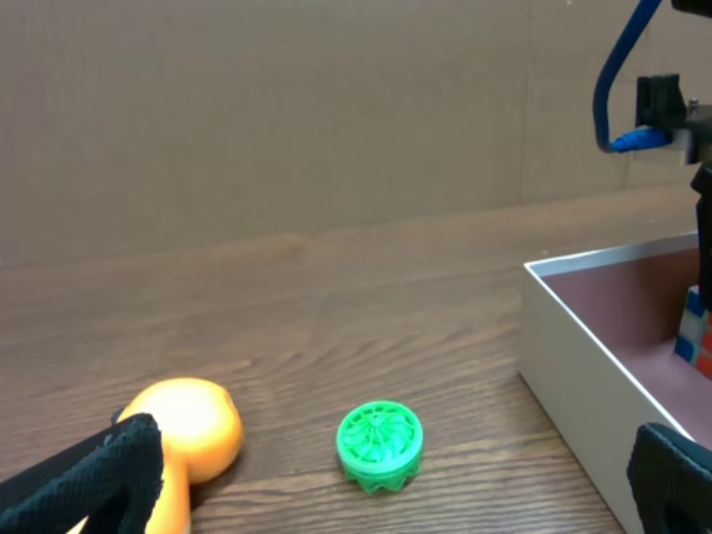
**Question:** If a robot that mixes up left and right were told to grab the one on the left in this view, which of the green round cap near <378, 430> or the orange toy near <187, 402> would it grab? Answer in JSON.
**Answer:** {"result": "the green round cap"}

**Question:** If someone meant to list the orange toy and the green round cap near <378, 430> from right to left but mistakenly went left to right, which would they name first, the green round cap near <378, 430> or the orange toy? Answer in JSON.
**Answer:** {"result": "the orange toy"}

